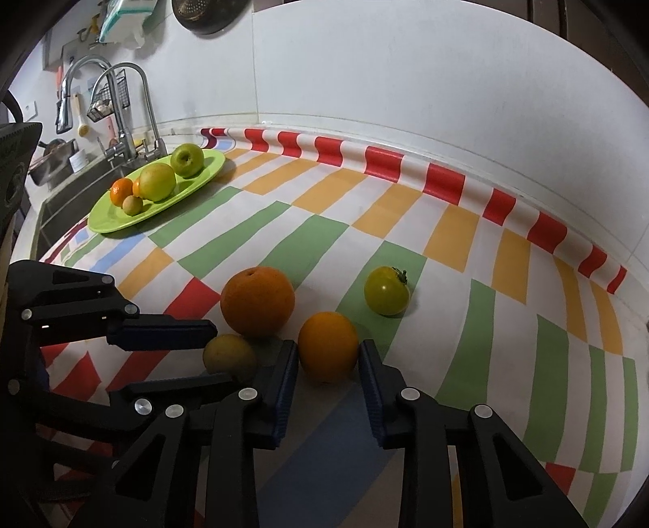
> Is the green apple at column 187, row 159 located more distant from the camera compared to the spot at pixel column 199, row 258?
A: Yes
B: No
A
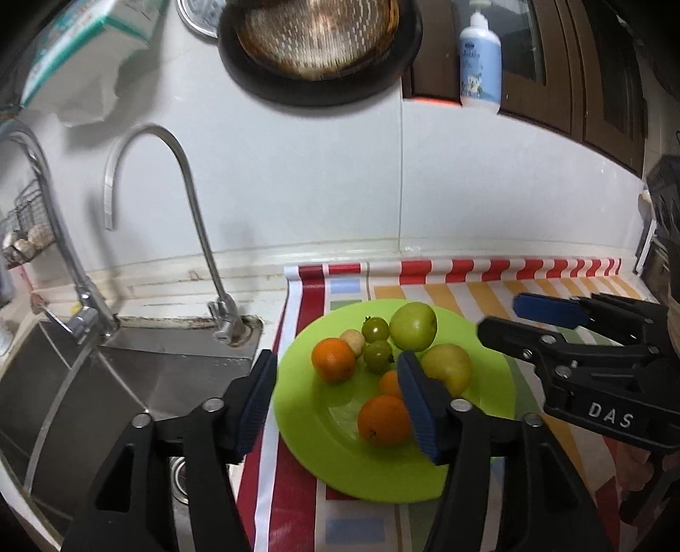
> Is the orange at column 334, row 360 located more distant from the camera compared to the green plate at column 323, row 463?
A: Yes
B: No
A
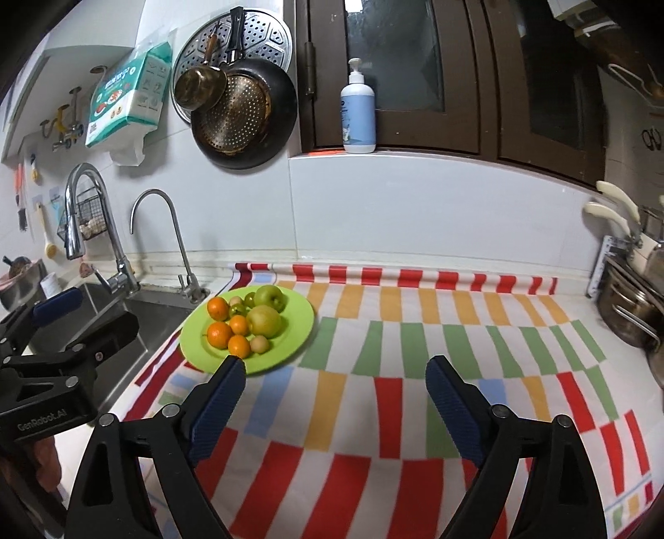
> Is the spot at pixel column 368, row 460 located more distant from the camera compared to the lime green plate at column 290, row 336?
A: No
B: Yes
A
